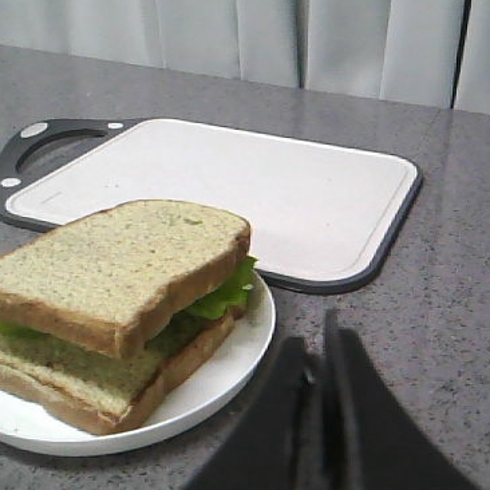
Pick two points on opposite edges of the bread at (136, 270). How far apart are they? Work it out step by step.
True size ≈ 13.8 cm
Endpoints: (26, 324), (244, 219)
Size in pixels = √((244 - 26)² + (324 - 219)²) = 242 px
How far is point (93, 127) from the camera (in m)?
0.679
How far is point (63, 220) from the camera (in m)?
0.513
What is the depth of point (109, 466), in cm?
31.5
